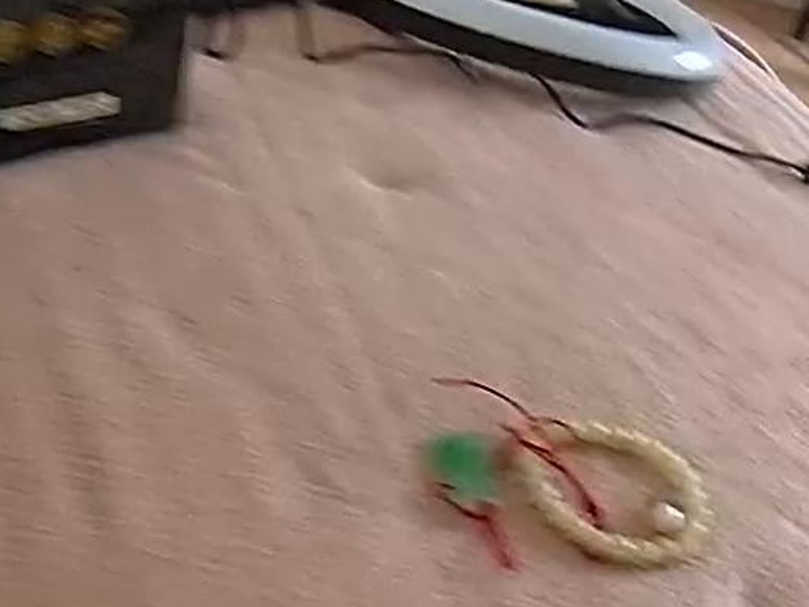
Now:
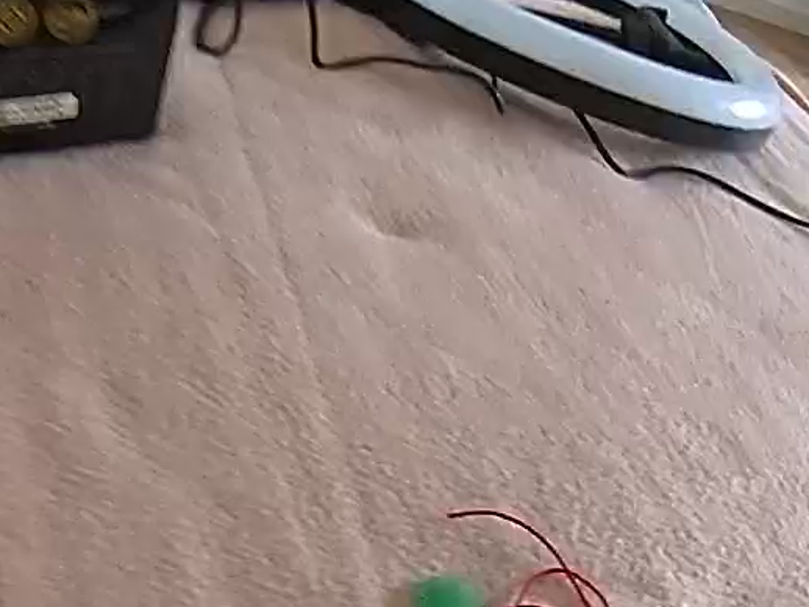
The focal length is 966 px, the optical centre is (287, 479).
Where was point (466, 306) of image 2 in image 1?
[454, 237]
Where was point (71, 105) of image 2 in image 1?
[109, 103]
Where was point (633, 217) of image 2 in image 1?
[594, 160]
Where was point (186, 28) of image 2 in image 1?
[193, 37]
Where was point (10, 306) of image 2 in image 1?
[80, 261]
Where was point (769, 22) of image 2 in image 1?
out of view
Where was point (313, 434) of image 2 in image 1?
[338, 337]
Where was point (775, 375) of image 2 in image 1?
[729, 276]
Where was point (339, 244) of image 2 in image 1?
[344, 197]
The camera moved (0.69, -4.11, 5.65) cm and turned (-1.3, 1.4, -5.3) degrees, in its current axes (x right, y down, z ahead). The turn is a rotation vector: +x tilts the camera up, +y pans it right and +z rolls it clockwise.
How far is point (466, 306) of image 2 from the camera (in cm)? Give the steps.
In image 1: (454, 237)
Lens distortion: too large to triangulate
Estimated depth ≈ 31.4 cm
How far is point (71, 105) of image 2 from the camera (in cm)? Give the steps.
In image 1: (109, 103)
Lens distortion: too large to triangulate
Estimated depth ≈ 30.5 cm
